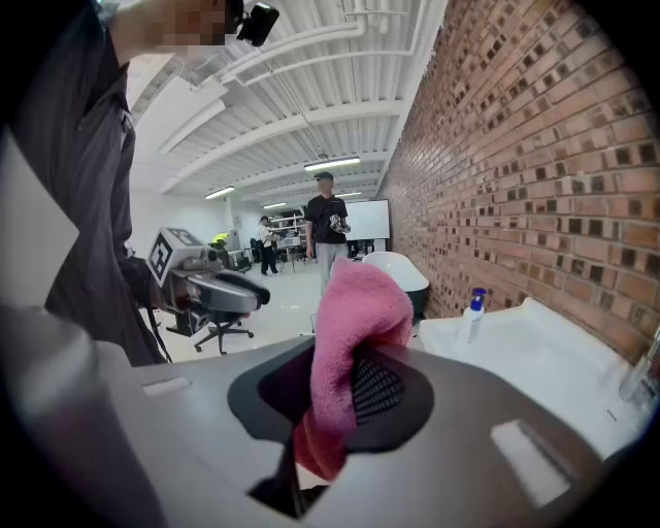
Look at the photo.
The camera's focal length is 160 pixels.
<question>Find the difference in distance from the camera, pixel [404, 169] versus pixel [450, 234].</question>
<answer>by 0.96 meters</answer>
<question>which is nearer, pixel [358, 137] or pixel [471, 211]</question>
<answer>pixel [471, 211]</answer>
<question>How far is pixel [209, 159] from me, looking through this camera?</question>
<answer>2.32 meters.</answer>
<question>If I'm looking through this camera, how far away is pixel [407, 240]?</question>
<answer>It's 2.22 meters away.</answer>
